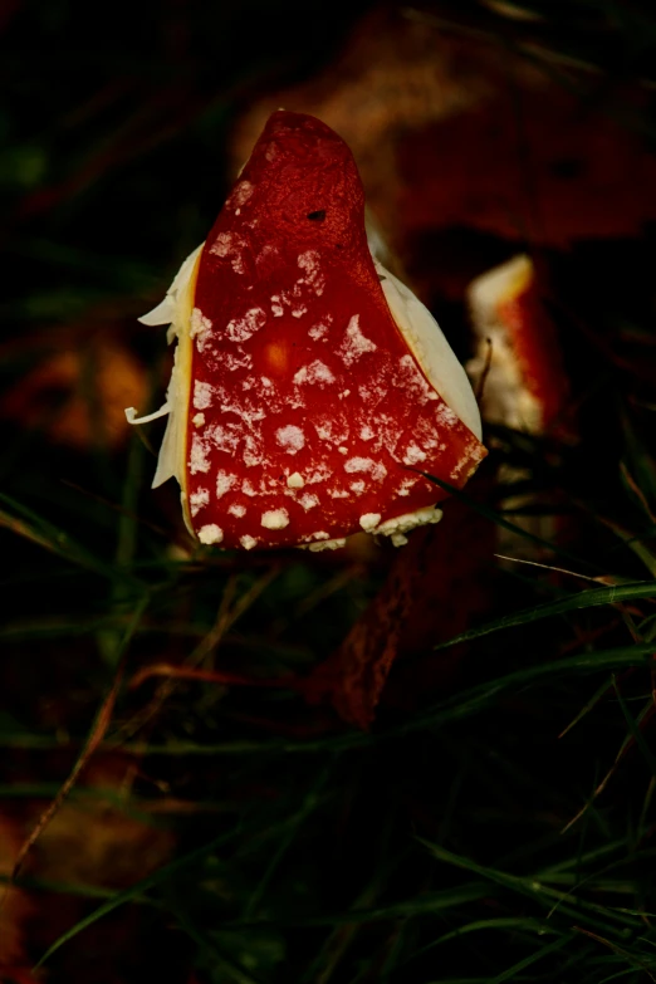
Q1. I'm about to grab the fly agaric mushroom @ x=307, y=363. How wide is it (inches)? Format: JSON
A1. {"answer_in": 2.4}

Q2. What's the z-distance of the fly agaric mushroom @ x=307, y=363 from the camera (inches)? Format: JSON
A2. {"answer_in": 8.3}

